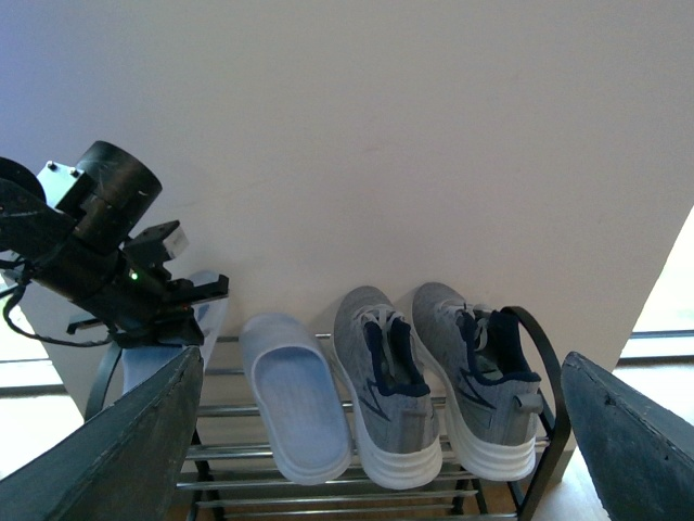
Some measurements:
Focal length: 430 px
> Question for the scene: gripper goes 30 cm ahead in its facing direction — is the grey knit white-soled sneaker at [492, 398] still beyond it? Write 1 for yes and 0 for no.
0
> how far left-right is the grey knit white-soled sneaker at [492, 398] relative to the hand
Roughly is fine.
0.12 m to the right
